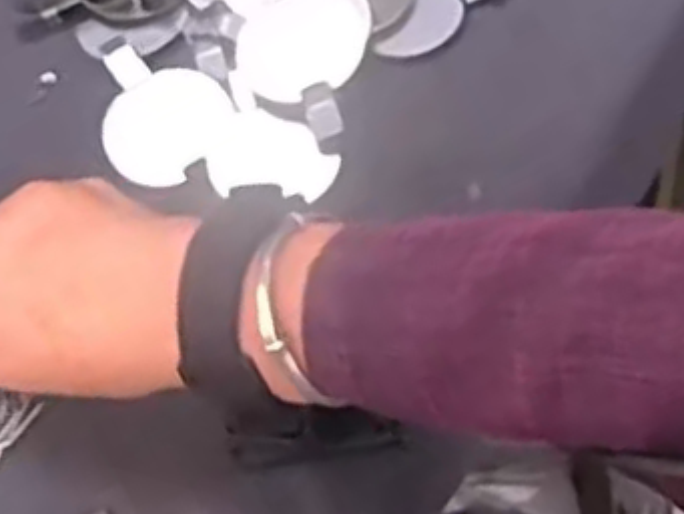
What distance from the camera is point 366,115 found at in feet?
1.737

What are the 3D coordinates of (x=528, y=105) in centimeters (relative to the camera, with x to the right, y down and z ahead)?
(8.2, -6.6, 53.1)

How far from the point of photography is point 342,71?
530 millimetres

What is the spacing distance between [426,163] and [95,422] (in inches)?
6.74

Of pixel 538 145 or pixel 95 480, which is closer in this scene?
pixel 95 480

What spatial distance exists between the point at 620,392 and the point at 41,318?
0.202 m

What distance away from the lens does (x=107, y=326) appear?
0.413m

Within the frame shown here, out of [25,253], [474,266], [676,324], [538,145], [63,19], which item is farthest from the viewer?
[63,19]

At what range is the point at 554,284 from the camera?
1.088 ft

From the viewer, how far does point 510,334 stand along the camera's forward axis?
13.35 inches

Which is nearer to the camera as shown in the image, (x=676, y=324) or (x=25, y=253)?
(x=676, y=324)

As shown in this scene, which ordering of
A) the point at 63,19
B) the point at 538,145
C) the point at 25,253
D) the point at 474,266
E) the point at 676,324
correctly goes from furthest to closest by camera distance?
the point at 63,19
the point at 538,145
the point at 25,253
the point at 474,266
the point at 676,324

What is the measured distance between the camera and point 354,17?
0.545 meters

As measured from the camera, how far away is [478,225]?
0.356 m

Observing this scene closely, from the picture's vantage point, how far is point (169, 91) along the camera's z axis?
552mm

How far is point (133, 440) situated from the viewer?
46.1 cm

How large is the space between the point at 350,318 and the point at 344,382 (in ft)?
0.077

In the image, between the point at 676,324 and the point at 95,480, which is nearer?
the point at 676,324

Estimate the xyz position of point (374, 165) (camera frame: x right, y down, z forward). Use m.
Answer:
(0.014, -0.039, 0.521)

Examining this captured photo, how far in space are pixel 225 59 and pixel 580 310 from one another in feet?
0.905

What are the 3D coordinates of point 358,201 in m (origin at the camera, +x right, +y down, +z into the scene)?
(0.007, -0.023, 0.515)

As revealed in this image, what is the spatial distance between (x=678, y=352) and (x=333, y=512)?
0.175m

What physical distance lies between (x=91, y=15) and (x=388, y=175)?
167 mm
